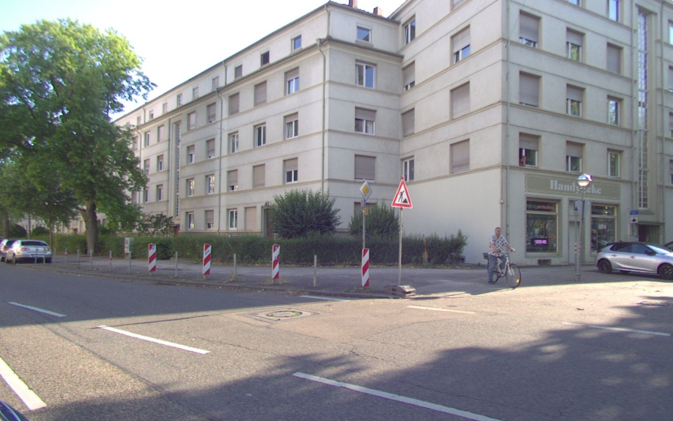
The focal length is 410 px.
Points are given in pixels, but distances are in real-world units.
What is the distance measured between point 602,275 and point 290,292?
13.9 metres

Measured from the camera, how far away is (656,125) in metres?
25.5

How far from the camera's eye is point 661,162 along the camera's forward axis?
1001 inches

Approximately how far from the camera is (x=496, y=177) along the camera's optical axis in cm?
1988

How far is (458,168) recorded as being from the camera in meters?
22.8

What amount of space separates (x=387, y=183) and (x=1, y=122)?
2514cm

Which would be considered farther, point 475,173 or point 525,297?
point 475,173

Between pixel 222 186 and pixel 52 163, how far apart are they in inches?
463

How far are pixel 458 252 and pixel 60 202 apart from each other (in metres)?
37.7

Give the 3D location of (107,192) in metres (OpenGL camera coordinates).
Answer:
(-16.60, 1.24, -30.97)

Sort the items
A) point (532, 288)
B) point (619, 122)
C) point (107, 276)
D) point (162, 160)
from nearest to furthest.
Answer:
point (532, 288) < point (107, 276) < point (619, 122) < point (162, 160)

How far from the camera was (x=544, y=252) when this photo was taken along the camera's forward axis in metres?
20.8

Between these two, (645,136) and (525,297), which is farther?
(645,136)

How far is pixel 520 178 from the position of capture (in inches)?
793

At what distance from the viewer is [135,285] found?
566 inches

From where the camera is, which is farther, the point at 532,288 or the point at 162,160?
the point at 162,160

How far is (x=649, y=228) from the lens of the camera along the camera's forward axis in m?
25.1

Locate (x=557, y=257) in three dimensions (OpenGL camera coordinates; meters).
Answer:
(11.57, -2.40, -21.08)

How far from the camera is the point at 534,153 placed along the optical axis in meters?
21.4

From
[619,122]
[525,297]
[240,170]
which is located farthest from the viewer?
[240,170]

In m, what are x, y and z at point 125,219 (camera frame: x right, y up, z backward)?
(-15.91, -0.70, -32.18)

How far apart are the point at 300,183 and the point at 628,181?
65.3ft

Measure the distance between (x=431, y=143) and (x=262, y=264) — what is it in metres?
12.2
